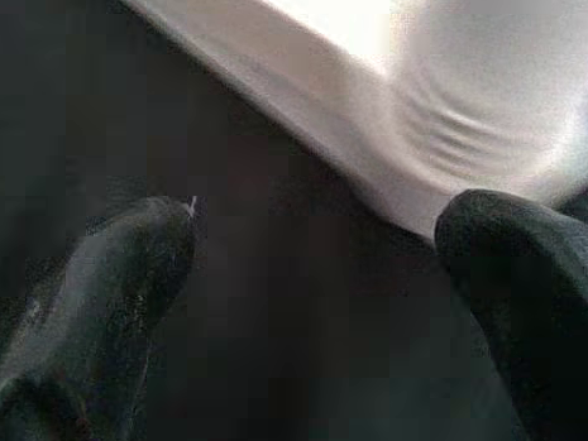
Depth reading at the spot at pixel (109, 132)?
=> about 0.185 m
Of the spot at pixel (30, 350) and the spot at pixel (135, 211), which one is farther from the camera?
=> the spot at pixel (135, 211)
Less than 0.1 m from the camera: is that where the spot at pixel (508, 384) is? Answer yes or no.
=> yes
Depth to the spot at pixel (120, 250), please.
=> about 0.073 m
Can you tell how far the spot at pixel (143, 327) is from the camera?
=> about 0.077 m
